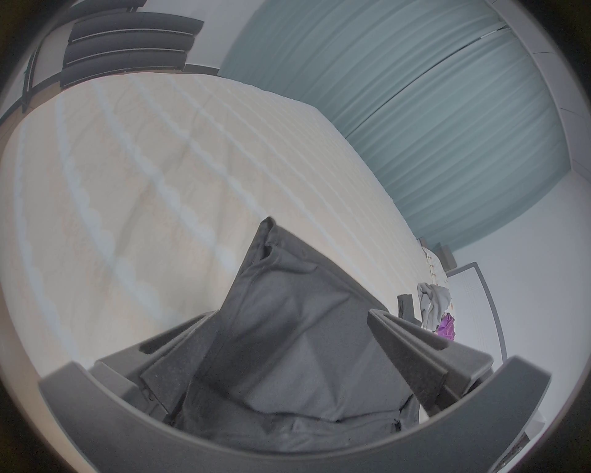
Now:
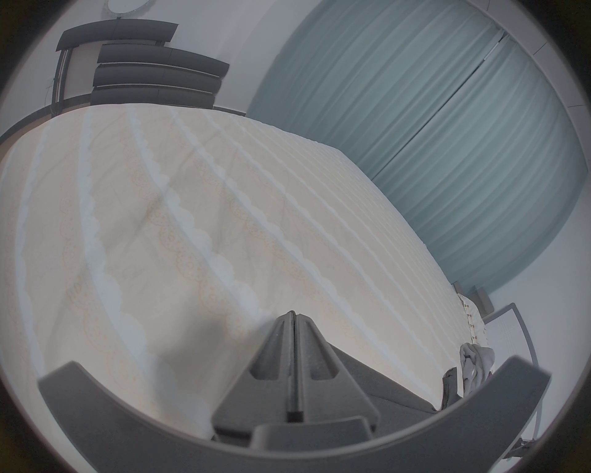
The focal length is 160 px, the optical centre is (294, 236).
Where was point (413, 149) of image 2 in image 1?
[388, 111]
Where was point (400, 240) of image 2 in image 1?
[364, 189]
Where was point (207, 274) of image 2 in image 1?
[226, 186]
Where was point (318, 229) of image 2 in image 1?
[292, 168]
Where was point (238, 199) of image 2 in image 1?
[236, 146]
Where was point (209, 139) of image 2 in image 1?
[206, 102]
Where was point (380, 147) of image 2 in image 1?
[356, 106]
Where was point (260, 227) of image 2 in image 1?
[253, 163]
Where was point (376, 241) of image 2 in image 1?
[339, 184]
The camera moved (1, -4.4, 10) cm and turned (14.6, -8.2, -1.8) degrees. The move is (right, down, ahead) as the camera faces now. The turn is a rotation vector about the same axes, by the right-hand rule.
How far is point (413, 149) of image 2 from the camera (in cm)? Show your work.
In image 1: (388, 111)
Lens distortion: too large to triangulate
Depth ≈ 97.1 cm
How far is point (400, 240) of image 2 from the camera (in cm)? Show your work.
In image 1: (364, 189)
Lens distortion: too large to triangulate
Depth ≈ 49.8 cm
